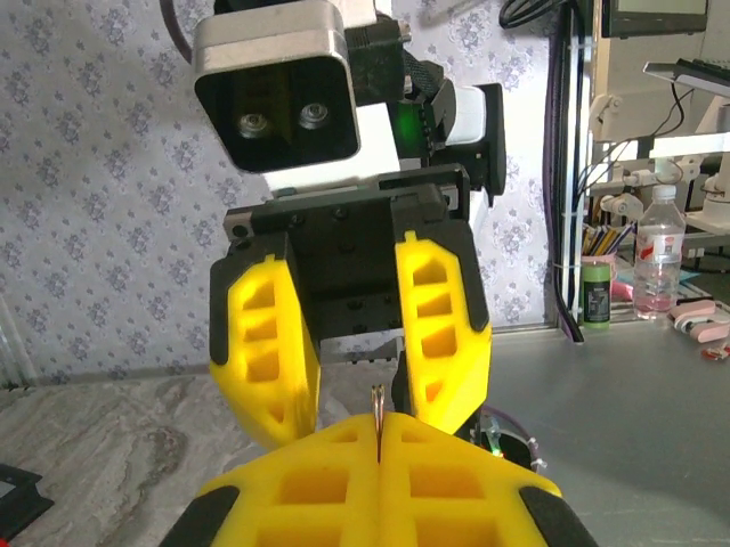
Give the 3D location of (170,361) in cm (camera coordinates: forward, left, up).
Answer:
(84.9, 38.1, -16.7)

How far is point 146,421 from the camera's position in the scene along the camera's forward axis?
0.653m

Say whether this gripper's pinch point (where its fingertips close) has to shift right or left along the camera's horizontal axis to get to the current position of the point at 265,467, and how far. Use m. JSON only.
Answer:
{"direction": "left", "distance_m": 0.018}

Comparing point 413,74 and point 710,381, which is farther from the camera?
point 710,381

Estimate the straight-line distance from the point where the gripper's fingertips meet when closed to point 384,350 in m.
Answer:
0.736

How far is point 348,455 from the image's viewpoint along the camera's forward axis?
0.074m

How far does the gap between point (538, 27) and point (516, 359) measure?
0.497 m

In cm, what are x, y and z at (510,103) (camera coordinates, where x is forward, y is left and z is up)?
(68.0, -21.4, 26.2)

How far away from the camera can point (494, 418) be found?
554mm

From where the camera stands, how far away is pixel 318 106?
128 mm

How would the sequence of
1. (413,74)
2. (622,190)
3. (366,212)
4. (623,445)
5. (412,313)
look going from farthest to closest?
(622,190)
(623,445)
(413,74)
(366,212)
(412,313)

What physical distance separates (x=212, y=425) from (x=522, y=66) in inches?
27.22

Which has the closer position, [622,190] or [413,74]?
[413,74]

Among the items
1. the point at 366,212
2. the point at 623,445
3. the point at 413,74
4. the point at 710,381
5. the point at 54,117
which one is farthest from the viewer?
the point at 54,117

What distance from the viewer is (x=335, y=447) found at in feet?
0.250

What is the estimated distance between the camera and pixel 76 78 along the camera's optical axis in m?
0.684

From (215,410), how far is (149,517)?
186mm

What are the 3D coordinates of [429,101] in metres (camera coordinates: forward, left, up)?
(0.267, -0.035, 0.103)

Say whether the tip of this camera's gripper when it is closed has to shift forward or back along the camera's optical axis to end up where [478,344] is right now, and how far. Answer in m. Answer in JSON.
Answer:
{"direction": "forward", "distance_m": 0.035}

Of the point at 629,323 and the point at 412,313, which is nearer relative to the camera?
the point at 412,313

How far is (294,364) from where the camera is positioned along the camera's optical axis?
0.131 metres

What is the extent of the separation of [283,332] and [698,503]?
1.640 feet

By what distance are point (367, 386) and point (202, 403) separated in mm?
254

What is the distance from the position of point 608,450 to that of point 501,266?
0.342 m

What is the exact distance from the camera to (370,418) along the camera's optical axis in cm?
8.7

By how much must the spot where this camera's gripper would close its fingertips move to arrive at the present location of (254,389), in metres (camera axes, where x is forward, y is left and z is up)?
(0.034, 0.034, 0.002)

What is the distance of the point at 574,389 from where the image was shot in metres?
0.617
